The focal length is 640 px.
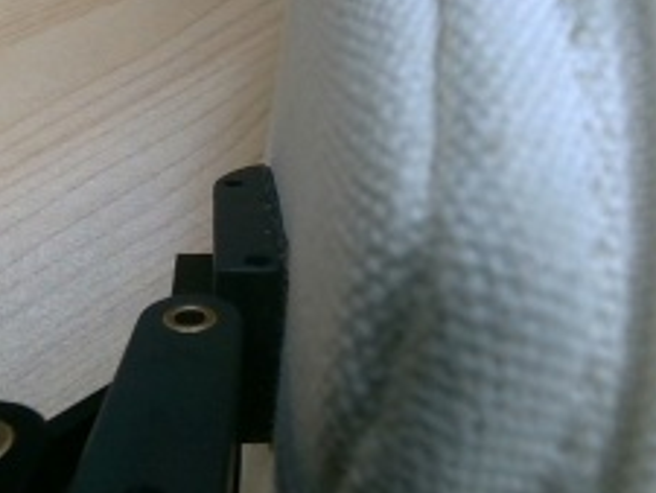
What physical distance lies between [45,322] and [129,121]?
5.7cm

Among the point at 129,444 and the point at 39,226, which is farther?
the point at 39,226

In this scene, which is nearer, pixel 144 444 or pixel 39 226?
pixel 144 444

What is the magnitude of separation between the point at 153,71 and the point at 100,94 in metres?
0.017

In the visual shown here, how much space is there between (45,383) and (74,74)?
81 mm

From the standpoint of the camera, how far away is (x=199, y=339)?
7.4 centimetres

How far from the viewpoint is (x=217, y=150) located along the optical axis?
0.155 meters

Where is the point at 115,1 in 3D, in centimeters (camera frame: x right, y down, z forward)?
(-6.0, -6.9, 17.0)

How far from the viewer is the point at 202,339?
0.074m

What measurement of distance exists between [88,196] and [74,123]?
0.021 m

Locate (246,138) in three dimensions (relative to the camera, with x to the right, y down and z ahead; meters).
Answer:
(-0.021, -0.028, 0.161)

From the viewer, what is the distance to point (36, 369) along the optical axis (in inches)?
4.38

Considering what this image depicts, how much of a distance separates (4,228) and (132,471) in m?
0.088

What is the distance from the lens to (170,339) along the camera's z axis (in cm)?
7.4

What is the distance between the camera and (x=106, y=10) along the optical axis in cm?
16.7

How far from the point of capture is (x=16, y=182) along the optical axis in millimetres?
129

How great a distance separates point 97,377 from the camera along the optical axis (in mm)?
115

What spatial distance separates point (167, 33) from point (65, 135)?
0.048 metres

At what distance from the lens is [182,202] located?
0.469ft

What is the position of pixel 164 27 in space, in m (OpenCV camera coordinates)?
(-0.046, -0.061, 0.172)
